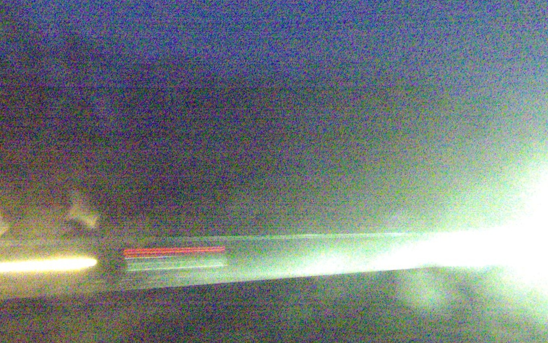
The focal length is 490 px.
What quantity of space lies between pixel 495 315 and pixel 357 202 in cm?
4835

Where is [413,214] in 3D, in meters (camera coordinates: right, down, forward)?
(14.94, 4.62, 55.51)

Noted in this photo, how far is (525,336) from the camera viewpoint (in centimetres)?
494

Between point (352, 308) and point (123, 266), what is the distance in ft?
28.0

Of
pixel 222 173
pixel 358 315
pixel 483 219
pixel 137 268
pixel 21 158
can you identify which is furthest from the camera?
pixel 483 219

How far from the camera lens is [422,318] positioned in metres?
4.10

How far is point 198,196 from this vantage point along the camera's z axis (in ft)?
131

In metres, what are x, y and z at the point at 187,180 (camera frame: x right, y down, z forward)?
(-7.75, 0.76, 42.79)

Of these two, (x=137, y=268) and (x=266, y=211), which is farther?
(x=266, y=211)

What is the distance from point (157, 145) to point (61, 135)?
9.21 m

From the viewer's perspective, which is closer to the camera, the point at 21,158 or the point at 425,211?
the point at 21,158

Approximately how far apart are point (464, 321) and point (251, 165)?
4561 centimetres

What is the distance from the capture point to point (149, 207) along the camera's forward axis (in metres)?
35.6

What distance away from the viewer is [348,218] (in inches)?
1900

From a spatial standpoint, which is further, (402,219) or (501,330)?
(402,219)

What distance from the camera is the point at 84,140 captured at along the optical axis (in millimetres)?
35279

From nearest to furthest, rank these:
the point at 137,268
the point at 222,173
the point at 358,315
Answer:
the point at 358,315 → the point at 137,268 → the point at 222,173

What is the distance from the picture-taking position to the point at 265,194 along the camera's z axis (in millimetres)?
45208

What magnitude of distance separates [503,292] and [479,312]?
432mm

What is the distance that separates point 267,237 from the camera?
1506 inches

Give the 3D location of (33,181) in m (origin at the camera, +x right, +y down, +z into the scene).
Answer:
(-16.09, 0.61, 30.92)

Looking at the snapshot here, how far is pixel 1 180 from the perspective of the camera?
32.8 meters

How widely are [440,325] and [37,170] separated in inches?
1260
